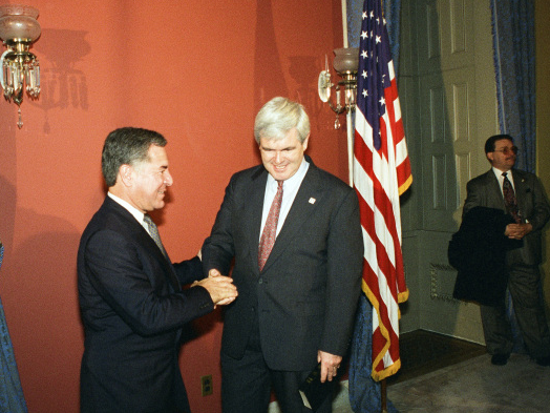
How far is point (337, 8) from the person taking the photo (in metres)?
3.77

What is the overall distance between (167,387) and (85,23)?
1.89 metres

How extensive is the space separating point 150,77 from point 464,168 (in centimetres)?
322

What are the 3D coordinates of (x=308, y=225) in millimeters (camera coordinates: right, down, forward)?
(131, 77, 2215)

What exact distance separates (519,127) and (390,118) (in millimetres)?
2088

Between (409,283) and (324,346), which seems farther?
(409,283)

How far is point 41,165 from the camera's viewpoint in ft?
8.76

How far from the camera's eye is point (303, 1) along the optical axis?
3.60 meters

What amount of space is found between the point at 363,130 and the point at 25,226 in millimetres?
1955

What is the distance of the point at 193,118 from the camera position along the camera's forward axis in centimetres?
316

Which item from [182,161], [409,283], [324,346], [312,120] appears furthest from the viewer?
[409,283]

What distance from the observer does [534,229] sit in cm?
445

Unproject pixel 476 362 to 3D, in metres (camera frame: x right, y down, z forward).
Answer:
(1.64, 1.27, 4.57)

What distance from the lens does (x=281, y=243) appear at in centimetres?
221

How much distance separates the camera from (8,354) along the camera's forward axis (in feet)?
8.01

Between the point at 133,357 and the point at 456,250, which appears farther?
the point at 456,250

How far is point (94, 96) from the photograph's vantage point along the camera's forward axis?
281 centimetres

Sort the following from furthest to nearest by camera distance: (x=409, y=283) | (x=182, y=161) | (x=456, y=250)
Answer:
(x=409, y=283) → (x=456, y=250) → (x=182, y=161)

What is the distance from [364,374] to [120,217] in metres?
2.35

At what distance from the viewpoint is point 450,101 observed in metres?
5.18

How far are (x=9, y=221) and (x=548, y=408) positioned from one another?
11.5 ft

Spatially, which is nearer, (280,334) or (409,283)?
(280,334)

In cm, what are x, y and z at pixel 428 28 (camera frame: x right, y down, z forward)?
(145, -168, 529)
